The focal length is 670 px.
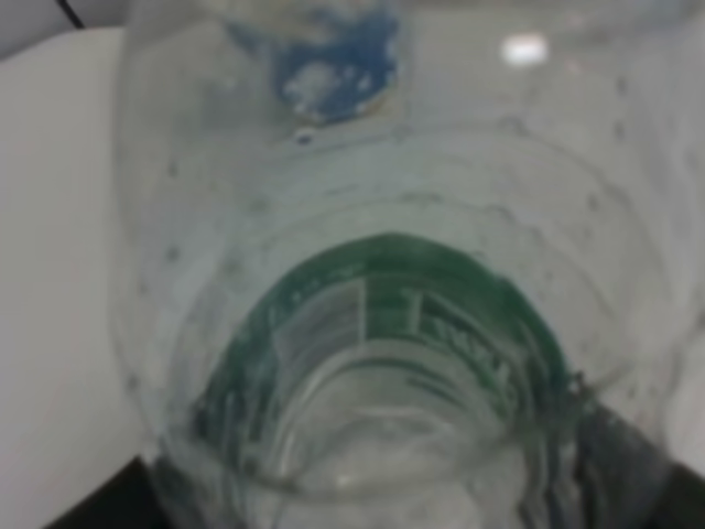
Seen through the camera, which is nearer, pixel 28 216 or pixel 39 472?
pixel 39 472

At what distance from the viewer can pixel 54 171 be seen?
236 millimetres

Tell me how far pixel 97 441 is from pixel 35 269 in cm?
6.9

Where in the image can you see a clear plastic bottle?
[375,332]

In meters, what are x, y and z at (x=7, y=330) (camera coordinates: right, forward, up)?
(-0.100, 0.193, -0.018)

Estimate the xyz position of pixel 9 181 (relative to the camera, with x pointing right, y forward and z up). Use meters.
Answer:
(-0.121, 0.234, 0.030)

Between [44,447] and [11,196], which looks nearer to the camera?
[44,447]

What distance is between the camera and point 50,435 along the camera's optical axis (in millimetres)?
168

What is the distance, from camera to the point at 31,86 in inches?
10.50

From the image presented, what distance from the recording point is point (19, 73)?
0.897ft

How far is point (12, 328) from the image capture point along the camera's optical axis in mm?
193

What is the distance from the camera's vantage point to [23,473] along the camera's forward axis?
165 millimetres

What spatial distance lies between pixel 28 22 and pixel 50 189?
101 millimetres

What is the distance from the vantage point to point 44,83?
26.7cm

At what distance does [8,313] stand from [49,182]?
56 millimetres

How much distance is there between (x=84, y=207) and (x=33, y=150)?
0.040 meters

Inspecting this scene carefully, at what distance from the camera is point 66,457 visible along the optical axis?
0.164 metres
